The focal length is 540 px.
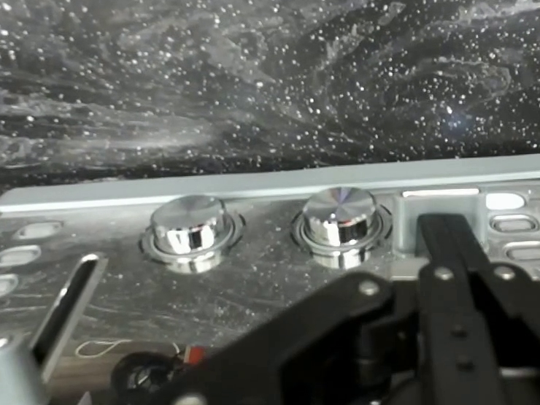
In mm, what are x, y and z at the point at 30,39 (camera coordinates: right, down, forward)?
(-95, -66, 230)

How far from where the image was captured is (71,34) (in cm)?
22.7

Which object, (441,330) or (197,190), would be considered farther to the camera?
(197,190)

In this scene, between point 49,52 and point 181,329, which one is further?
point 49,52

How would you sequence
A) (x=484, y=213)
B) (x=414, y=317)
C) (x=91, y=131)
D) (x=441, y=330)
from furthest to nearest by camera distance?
1. (x=91, y=131)
2. (x=484, y=213)
3. (x=414, y=317)
4. (x=441, y=330)

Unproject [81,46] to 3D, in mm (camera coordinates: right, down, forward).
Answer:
(-75, -64, 229)

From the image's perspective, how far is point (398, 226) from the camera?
6.54 inches

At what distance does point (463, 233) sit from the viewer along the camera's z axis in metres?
0.147

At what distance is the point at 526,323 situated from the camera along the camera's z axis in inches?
3.83

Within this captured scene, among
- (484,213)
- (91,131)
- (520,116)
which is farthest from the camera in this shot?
(91,131)

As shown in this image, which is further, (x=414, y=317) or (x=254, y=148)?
(x=254, y=148)

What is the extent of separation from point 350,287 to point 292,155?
0.129 meters

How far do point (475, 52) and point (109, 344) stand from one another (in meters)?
0.174

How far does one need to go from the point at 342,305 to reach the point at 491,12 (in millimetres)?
153

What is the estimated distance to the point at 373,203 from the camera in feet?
0.596

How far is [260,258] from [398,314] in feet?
0.235

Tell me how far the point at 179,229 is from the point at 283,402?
0.352 ft

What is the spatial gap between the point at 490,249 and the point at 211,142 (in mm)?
129

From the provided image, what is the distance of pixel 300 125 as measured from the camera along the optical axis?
23.5 centimetres

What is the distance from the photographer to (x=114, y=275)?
0.622ft

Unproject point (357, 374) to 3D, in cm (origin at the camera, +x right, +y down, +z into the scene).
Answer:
(2.0, 4.0, 12.4)

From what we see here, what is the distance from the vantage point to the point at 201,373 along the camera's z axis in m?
0.096

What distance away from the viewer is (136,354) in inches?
6.26
